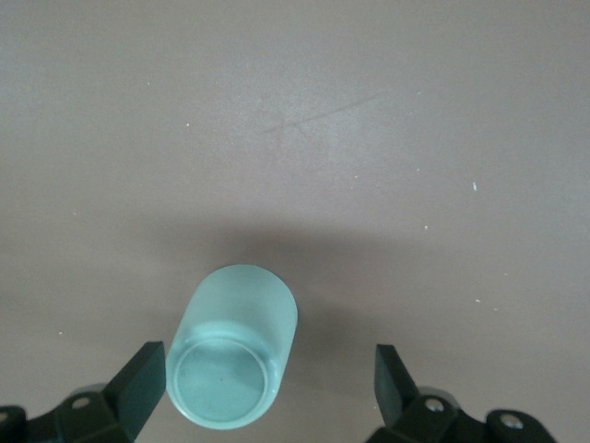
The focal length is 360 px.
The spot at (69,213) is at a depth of 9.7 inches.
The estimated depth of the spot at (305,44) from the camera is 9.1 inches.
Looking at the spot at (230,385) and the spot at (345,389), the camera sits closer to the spot at (230,385).
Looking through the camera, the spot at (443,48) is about 9.1 inches away.
